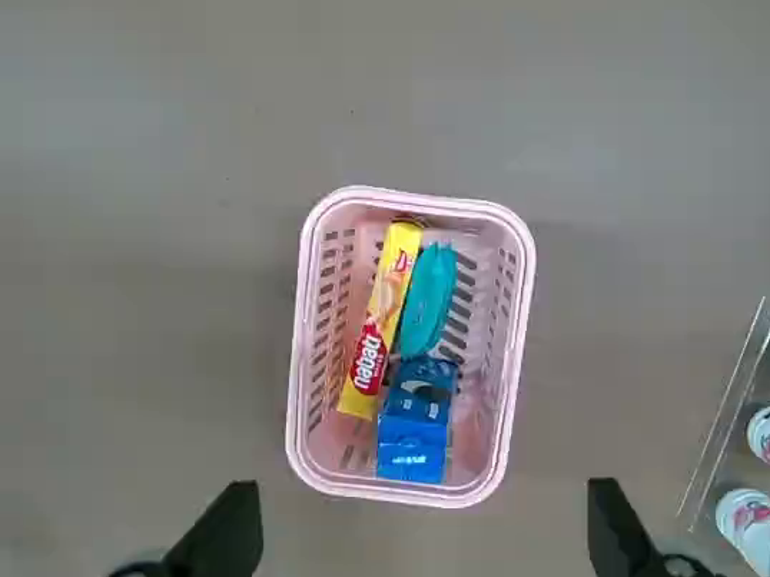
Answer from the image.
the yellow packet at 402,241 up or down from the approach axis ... up
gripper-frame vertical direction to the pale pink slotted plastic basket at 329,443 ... down
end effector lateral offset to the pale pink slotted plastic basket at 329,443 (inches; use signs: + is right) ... -5
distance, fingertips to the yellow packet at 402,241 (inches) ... 15
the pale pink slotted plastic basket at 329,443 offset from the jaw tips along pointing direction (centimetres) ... 38
